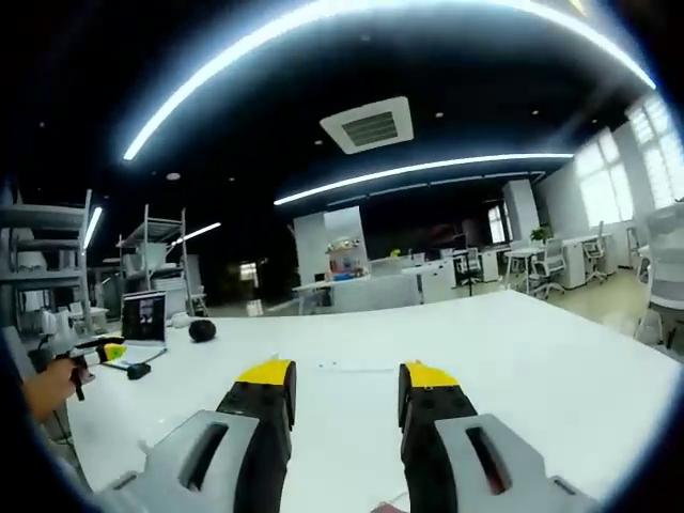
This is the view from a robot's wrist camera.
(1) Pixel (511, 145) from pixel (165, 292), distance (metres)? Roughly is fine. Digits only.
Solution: 4.6
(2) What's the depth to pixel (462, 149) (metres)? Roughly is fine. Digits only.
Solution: 3.0
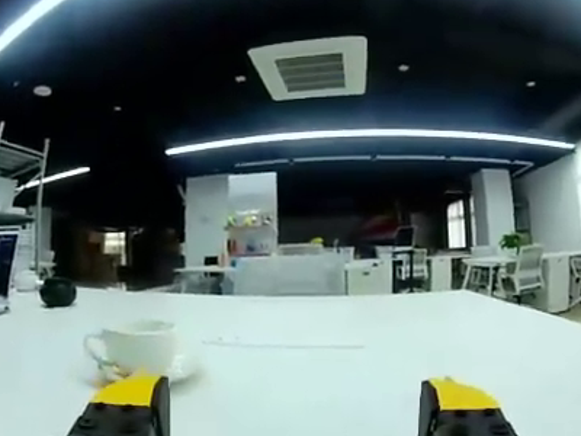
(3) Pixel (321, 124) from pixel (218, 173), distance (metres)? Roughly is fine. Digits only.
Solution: 2.7
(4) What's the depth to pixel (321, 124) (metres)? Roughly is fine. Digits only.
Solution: 3.8
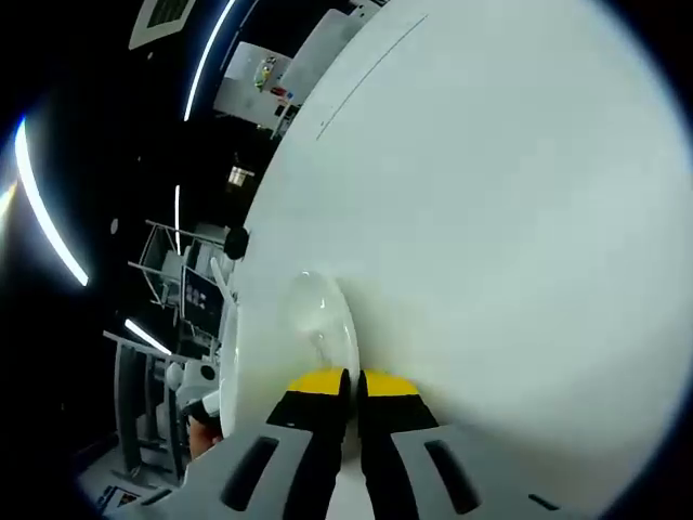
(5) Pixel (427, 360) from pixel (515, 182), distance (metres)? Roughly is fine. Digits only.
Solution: 0.1
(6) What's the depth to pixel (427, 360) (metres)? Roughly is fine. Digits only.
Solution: 0.1
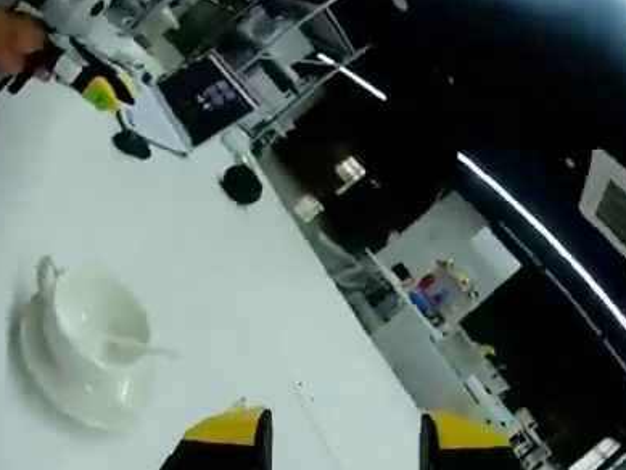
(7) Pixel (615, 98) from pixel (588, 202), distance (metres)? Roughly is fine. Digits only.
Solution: 1.0
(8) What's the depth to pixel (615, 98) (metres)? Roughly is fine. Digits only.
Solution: 1.3
